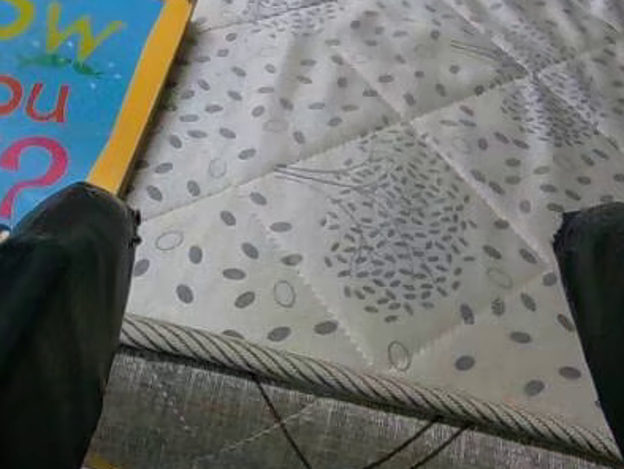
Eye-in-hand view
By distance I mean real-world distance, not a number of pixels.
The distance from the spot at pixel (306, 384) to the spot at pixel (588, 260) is 14.7 centimetres.
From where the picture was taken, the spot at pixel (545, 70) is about 36.7 centimetres away.
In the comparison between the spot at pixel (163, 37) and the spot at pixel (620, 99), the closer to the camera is the spot at pixel (163, 37).
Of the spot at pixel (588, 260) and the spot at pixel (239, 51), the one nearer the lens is the spot at pixel (588, 260).
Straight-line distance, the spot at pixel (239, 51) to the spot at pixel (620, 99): 21.8 centimetres.
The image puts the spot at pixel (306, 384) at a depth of 22.5 centimetres.
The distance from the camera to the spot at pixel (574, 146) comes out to 33.1 centimetres.
